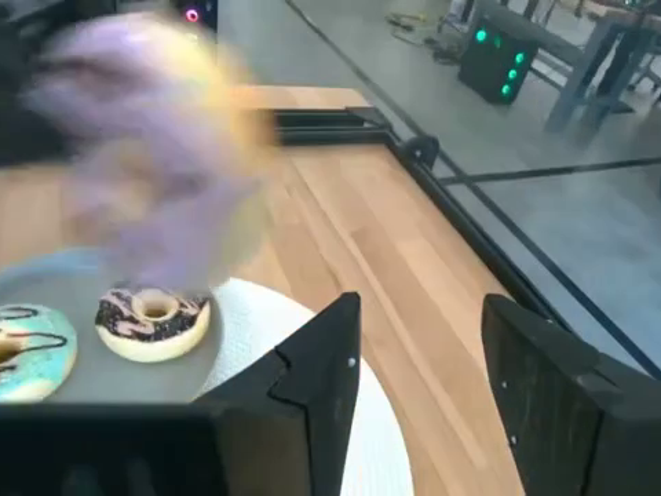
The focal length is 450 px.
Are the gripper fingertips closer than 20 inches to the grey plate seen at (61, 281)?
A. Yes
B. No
A
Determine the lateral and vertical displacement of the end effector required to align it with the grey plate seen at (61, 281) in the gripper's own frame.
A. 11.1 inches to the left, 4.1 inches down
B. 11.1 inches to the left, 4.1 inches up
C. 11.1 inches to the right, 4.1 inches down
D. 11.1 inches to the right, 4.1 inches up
A
